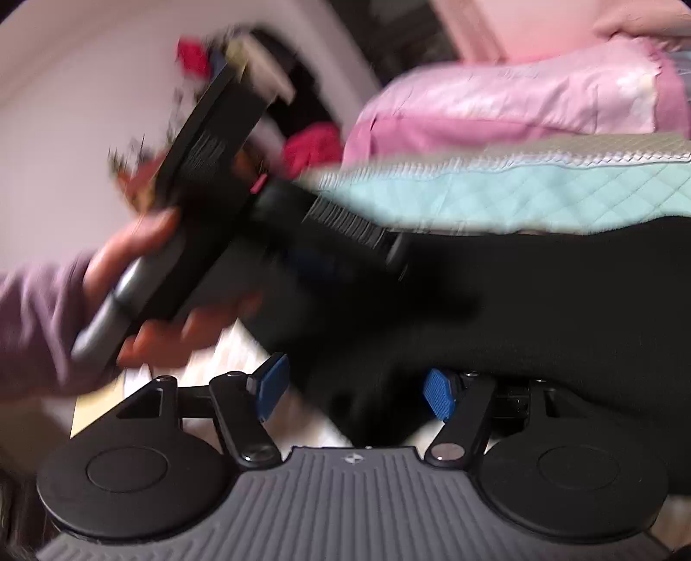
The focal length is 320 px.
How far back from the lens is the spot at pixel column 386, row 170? 0.429 m
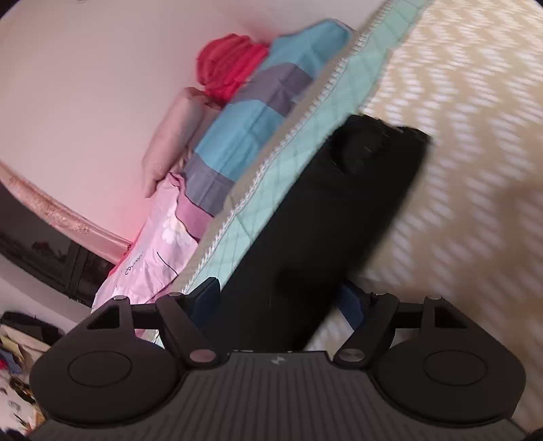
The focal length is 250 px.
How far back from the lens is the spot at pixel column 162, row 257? 0.803 m
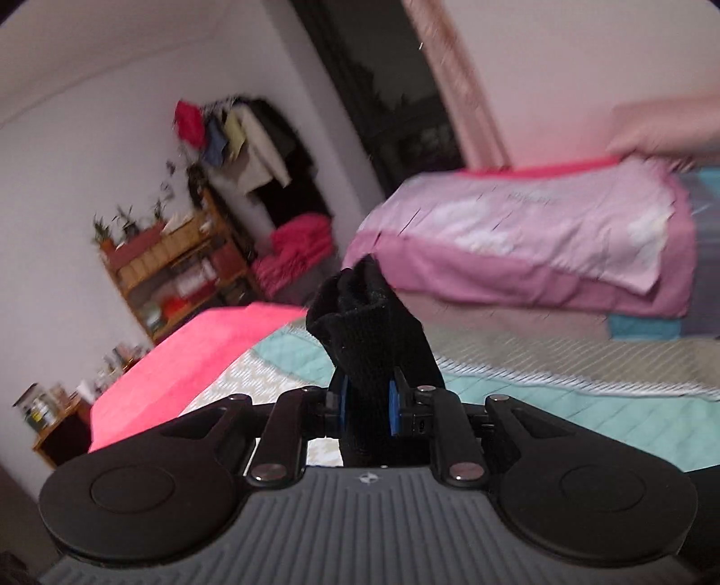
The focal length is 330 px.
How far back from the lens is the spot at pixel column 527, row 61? 0.964 m
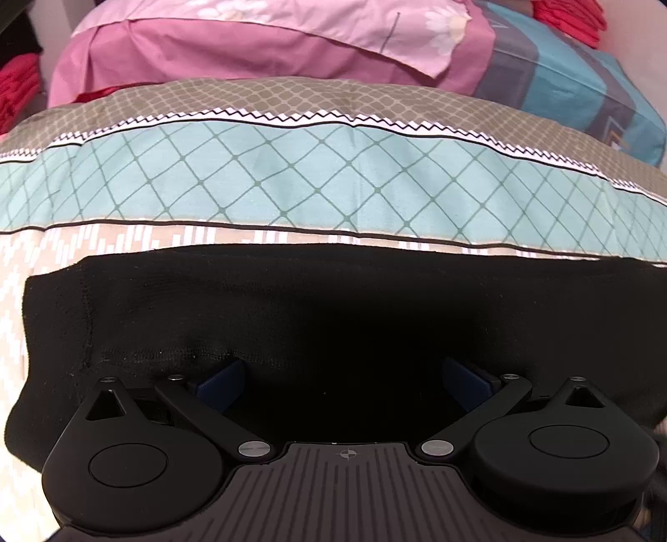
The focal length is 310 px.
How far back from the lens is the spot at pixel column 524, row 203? 0.202 m
